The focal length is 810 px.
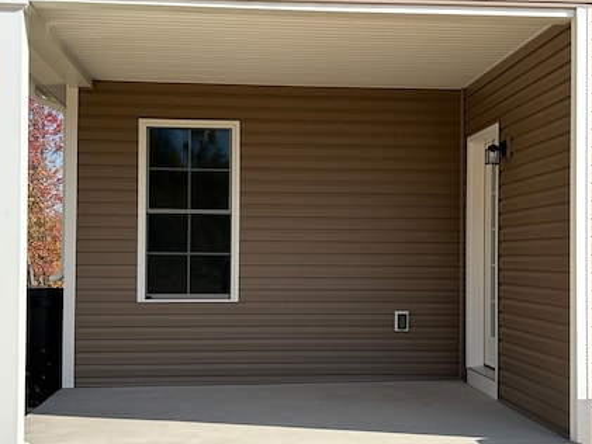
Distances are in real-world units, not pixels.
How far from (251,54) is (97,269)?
2319 millimetres

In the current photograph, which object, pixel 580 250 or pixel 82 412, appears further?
pixel 82 412

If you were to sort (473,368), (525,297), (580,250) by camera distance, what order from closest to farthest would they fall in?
(580,250) < (525,297) < (473,368)

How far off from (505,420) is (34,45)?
13.1ft

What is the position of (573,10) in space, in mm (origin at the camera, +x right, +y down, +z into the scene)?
(1615, -1234, 4698)

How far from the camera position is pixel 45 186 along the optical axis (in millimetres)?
15515

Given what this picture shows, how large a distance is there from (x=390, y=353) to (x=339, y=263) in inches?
35.3

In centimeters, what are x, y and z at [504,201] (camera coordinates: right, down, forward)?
(155, -15, 602)

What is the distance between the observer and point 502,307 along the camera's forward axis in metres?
6.00

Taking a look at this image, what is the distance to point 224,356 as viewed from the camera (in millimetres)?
6922

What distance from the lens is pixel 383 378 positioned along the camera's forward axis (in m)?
6.99

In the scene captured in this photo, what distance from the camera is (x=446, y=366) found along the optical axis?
7.05 metres

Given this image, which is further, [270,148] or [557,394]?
[270,148]

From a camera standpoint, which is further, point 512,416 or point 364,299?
point 364,299

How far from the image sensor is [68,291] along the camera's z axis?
6.83 meters

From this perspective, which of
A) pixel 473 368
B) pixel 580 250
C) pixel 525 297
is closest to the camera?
pixel 580 250

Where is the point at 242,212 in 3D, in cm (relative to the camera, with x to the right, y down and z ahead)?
(-46, -8, 700)

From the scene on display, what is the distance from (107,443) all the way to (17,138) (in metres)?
1.81

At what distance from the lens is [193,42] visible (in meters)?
5.56

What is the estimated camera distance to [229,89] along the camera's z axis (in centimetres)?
701

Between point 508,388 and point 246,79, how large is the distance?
10.7 ft

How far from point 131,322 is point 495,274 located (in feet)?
10.0

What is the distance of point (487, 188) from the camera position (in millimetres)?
6780
